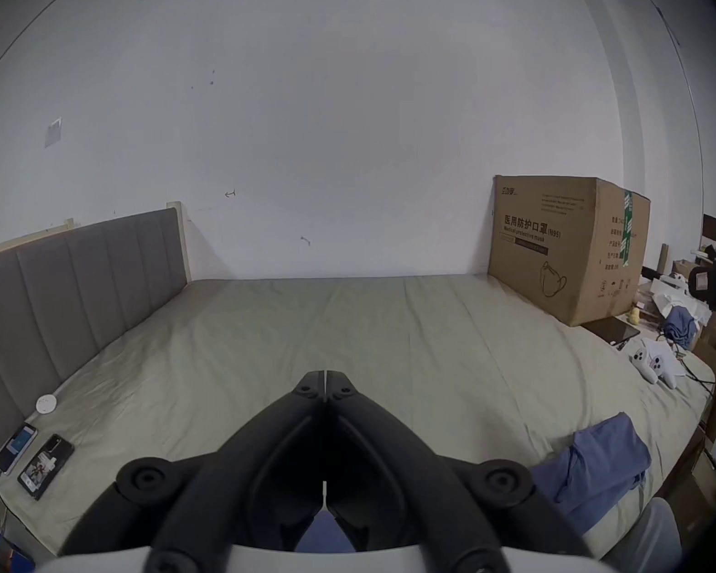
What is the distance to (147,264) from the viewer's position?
28.60 inches

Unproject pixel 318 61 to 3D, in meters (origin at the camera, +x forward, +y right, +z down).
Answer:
(0.823, -0.140, -0.960)

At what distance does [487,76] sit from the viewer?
0.893 metres

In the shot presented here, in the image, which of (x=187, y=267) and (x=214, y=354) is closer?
(x=214, y=354)

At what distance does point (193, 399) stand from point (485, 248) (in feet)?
4.366

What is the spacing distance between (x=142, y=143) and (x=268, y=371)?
4.079 feet

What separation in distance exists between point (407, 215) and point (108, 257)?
3.801ft

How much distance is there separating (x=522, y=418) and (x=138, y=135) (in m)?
1.743

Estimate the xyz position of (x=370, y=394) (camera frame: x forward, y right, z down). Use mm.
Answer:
(489, 28, 213)

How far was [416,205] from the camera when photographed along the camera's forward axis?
111.1 cm

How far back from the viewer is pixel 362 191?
1.061 meters

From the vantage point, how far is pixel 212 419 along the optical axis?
38.3 cm

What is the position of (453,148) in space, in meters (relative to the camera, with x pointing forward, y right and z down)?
(1.031, 0.452, -0.612)

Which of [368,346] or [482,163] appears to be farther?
[482,163]

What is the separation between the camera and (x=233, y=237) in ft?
3.484

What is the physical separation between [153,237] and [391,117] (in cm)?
109.3

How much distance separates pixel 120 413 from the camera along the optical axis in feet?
1.067

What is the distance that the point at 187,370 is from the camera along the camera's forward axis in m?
0.494

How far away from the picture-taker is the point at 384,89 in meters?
0.902

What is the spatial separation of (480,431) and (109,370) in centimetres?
82.2
